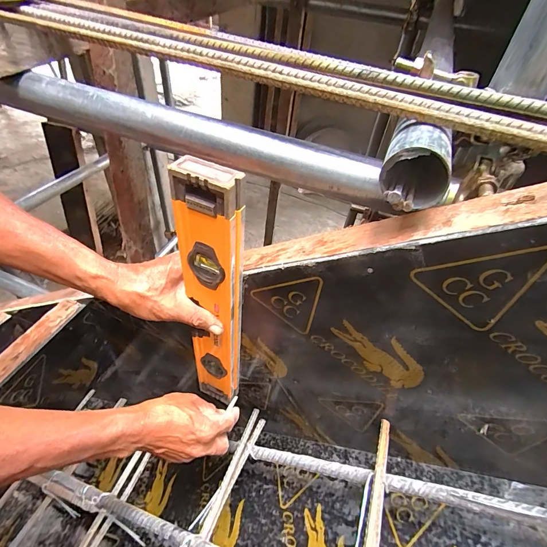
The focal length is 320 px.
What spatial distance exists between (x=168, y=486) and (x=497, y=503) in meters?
0.53

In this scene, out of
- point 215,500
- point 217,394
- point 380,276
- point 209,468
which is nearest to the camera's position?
point 380,276

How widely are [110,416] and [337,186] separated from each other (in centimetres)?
34.5

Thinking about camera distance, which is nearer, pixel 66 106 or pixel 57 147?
pixel 66 106

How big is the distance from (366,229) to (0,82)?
463mm

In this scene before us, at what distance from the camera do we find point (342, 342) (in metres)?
0.35

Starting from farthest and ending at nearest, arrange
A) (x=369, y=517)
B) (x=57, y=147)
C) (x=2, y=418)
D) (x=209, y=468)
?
(x=57, y=147) → (x=209, y=468) → (x=369, y=517) → (x=2, y=418)

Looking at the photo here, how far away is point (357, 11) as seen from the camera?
1.01m

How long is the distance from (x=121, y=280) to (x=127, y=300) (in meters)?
0.02

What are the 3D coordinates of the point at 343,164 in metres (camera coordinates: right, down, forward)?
(0.068, -0.105, 0.310)

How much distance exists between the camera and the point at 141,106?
350 mm

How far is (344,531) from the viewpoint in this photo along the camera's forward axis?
41.9cm

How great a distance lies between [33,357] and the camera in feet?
1.63

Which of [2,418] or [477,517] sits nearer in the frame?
[2,418]

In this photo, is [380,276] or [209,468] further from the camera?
[209,468]

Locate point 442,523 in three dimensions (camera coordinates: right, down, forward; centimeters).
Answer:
(20.0, 29.7, 38.0)

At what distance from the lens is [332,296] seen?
12.28 inches

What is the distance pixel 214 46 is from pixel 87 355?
56.9 centimetres

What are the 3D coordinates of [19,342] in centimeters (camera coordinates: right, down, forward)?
(-40.1, 10.9, 50.5)

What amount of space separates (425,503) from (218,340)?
330 mm

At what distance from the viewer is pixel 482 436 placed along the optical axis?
0.35 meters

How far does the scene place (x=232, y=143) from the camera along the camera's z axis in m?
0.34

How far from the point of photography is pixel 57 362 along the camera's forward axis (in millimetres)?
545
